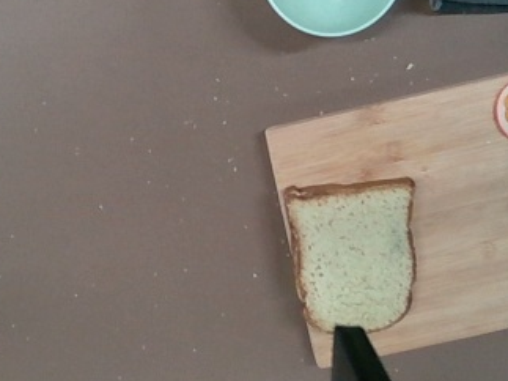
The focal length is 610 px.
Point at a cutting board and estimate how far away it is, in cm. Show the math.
Location: (488, 263)
Edges: (444, 89), (498, 330)
Size in pixels = sqrt((498 - 444)**2 + (330 - 89)**2) = 247 px
Actual size ~ 23.9 cm
Distance = focal length * actual size / size in pixels = 610 * 23.9 / 247 = 59.0 cm
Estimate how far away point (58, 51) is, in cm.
55.6
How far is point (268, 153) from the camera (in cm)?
56.7
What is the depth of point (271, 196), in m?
0.57
